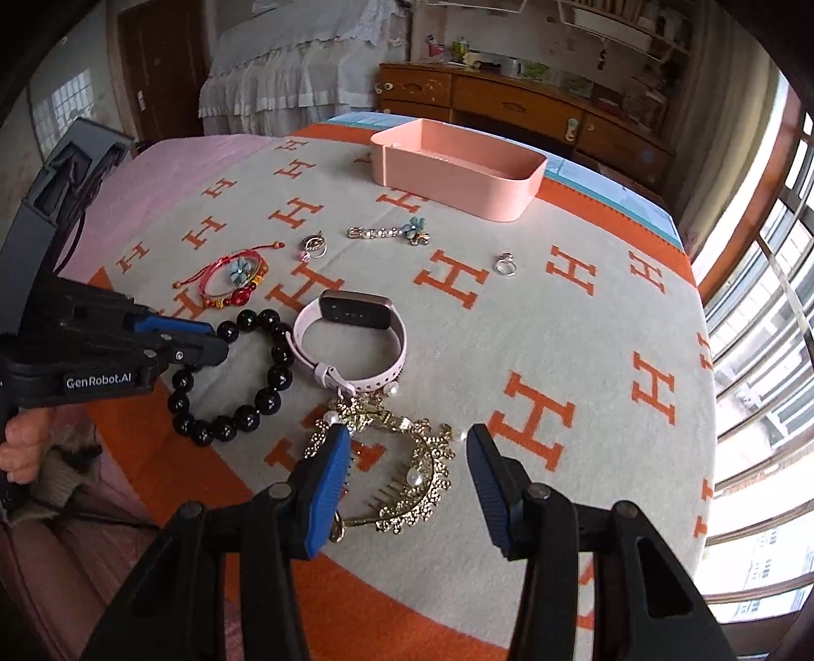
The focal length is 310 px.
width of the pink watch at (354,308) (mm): 59
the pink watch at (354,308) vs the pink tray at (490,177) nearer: pink watch
